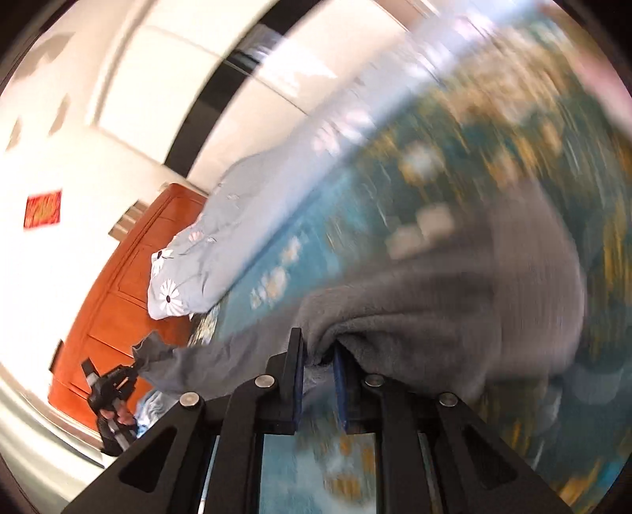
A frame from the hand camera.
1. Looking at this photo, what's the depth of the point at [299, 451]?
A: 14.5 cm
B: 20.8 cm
B
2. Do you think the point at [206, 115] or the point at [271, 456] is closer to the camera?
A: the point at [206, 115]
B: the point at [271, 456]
B
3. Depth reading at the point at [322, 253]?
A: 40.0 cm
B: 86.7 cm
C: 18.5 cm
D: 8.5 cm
A
